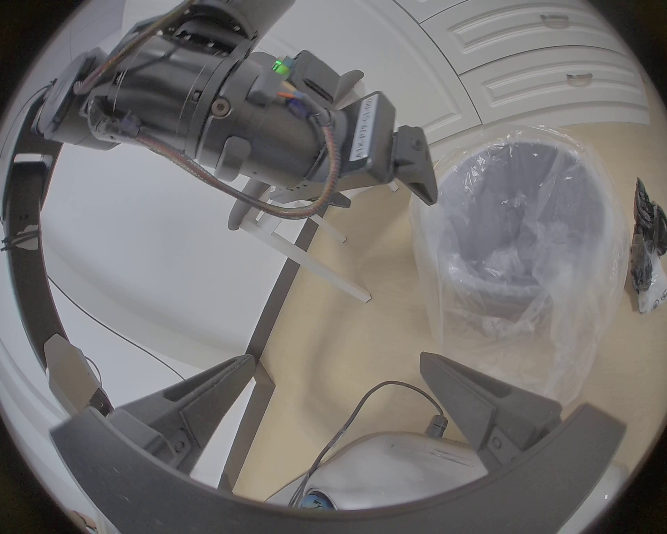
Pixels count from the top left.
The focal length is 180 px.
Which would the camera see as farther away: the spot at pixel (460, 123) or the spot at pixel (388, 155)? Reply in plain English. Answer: As for the spot at pixel (460, 123) and the spot at pixel (388, 155), the farther away is the spot at pixel (460, 123).
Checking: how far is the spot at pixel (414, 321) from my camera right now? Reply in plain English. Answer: The spot at pixel (414, 321) sits 40.3 centimeters from the camera.
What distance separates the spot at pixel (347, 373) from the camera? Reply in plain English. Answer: The camera is separated from the spot at pixel (347, 373) by 46.6 centimeters.
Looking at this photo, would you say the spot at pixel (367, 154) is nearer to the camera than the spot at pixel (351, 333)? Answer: Yes.
